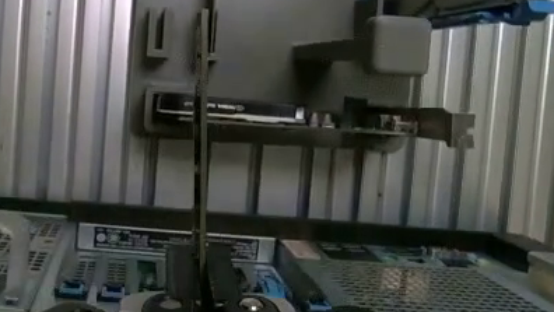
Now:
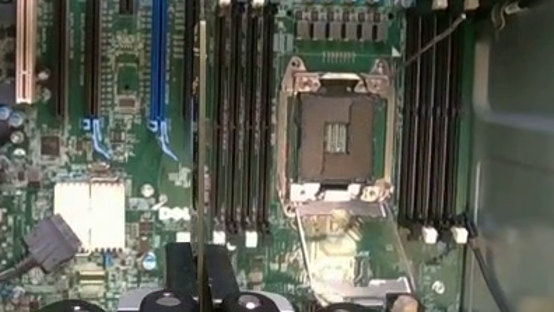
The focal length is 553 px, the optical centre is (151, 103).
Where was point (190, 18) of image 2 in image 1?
out of view
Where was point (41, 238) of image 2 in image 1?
out of view
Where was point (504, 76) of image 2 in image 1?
out of view
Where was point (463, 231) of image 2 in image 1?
out of view
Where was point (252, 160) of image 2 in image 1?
out of view
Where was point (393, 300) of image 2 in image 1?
out of view
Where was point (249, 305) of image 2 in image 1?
on the gripper
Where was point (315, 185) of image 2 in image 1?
out of view
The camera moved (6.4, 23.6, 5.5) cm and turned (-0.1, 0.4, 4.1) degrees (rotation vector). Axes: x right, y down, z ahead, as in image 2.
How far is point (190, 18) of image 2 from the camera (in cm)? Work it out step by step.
In image 1: out of view, so can't triangulate
Estimated depth: about 34.5 cm
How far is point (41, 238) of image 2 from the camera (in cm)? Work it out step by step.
In image 1: out of view, so can't triangulate
Estimated depth: about 27.4 cm
